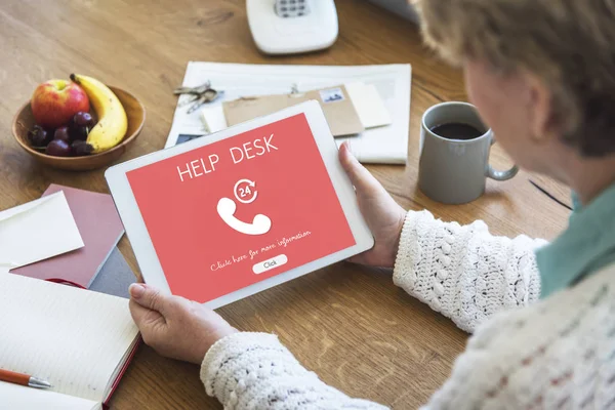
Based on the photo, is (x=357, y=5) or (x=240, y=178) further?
(x=357, y=5)

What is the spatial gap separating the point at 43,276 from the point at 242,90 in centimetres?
48

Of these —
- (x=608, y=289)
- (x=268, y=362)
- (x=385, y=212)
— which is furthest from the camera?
(x=385, y=212)

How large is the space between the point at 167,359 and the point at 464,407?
409mm

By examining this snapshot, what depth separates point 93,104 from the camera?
115 cm

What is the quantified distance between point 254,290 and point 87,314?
0.71 ft

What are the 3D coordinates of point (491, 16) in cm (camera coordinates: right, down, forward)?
(14, -14, 50)

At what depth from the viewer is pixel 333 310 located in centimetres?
90

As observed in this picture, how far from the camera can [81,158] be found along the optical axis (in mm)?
1057

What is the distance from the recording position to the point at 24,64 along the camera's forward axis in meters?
1.30

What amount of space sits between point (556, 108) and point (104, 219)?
0.70 metres

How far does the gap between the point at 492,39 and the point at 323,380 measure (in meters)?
0.47

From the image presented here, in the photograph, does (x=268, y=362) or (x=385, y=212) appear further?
(x=385, y=212)

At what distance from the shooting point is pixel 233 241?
2.99 feet

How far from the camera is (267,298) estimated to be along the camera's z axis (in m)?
0.92

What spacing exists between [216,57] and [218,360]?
69 centimetres

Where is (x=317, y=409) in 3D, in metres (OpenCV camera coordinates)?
(0.01, 0.23, 0.76)

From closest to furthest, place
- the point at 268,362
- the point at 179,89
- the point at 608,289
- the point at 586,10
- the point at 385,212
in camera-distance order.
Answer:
the point at 586,10, the point at 608,289, the point at 268,362, the point at 385,212, the point at 179,89

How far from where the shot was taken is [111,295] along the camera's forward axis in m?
0.90

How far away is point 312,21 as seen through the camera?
1.32 metres

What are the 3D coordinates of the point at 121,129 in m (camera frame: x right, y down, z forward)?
(-0.30, -0.12, 1.11)

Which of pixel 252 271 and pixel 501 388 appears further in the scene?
pixel 252 271

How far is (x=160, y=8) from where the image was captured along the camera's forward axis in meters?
1.42
